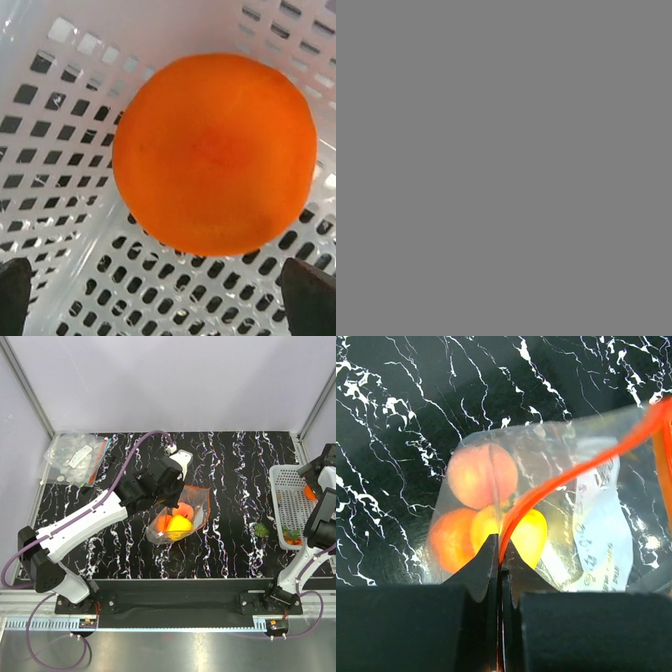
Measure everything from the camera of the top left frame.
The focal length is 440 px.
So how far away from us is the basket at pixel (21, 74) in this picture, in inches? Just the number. 4.7
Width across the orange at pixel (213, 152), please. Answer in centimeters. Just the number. 7.0
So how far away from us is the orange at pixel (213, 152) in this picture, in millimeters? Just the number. 145
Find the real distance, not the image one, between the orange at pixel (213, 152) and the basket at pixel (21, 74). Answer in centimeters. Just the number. 6.4
